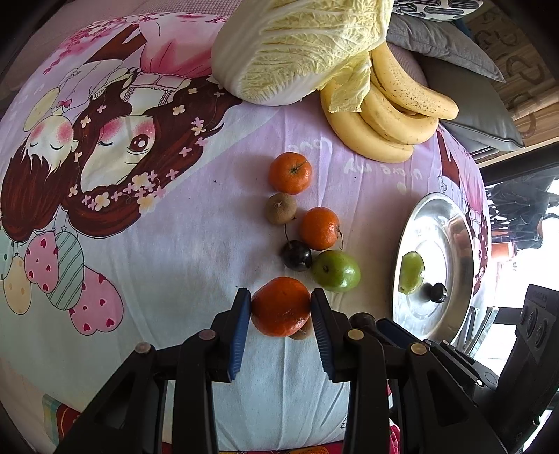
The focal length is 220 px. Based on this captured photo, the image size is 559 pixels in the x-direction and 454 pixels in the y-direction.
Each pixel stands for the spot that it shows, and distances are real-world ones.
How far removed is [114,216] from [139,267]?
0.050m

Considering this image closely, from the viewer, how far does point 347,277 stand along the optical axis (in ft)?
0.559

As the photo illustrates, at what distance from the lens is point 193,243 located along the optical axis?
0.164m

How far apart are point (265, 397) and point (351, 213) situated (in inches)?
8.13

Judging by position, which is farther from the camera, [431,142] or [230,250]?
[431,142]

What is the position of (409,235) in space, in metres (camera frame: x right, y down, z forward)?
(0.167, -0.005, 0.238)

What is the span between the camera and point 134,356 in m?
0.061

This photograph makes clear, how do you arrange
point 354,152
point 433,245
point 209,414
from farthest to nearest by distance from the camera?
point 433,245 > point 354,152 > point 209,414

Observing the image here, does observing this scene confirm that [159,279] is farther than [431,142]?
No

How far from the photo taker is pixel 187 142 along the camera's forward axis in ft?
0.552

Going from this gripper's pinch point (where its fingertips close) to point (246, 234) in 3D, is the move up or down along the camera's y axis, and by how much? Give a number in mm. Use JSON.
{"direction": "up", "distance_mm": 39}

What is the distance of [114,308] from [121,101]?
206 mm

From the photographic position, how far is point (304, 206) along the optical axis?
7.73 inches

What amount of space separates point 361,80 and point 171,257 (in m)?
0.204

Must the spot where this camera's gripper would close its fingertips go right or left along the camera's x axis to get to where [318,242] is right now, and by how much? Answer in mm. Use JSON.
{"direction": "right", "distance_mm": 33}

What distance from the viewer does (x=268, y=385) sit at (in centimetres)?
17.0

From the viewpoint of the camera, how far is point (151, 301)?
0.148 m

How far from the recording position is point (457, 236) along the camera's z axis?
0.263 metres

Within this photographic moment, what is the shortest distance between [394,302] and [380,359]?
0.147m

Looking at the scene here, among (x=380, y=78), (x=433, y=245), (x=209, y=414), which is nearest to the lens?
(x=209, y=414)

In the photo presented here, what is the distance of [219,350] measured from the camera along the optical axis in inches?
2.91

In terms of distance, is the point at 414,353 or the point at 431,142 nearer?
the point at 414,353

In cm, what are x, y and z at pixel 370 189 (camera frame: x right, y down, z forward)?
(10.5, -5.8, 22.5)

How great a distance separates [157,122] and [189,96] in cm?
4.4

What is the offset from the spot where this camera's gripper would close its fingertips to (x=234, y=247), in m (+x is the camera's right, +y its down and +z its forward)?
(-0.036, -0.029, 0.044)

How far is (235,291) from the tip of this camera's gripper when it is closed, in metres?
0.054

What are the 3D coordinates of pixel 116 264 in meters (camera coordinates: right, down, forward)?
(-0.136, 0.021, 0.141)
